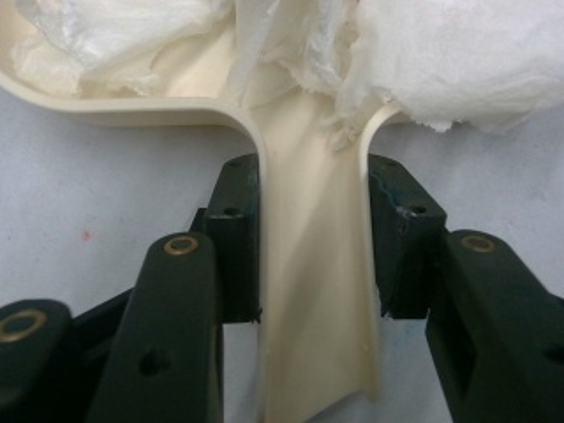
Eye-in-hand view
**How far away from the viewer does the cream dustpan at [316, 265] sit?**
Somewhere near 97 mm.

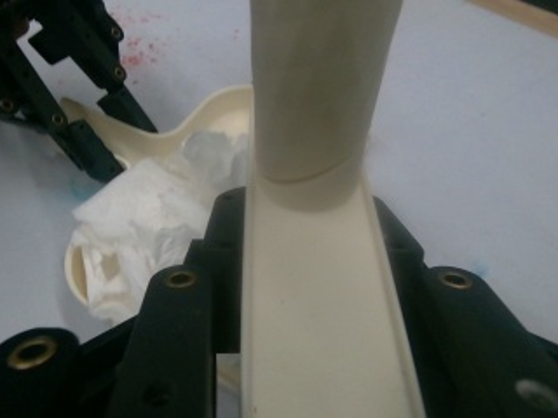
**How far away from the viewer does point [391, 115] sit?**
Somewhere near 270 mm.

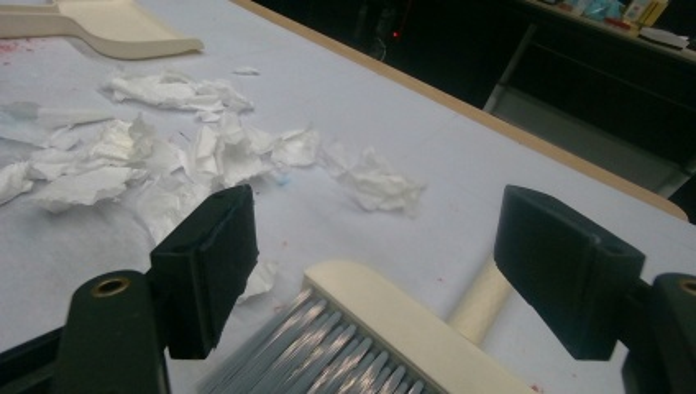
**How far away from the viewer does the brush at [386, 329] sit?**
Somewhere near 165 mm.

